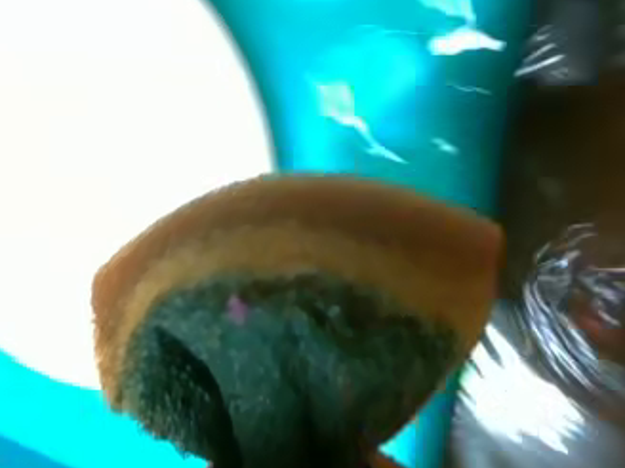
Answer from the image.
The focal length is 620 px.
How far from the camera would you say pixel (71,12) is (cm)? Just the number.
22.4

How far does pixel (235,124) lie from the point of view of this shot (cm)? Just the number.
21.4

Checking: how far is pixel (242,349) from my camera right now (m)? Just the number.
0.069

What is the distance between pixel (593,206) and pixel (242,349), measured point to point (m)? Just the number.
0.144

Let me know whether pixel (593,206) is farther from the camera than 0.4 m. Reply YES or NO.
NO

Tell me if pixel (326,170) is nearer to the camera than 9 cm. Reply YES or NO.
NO

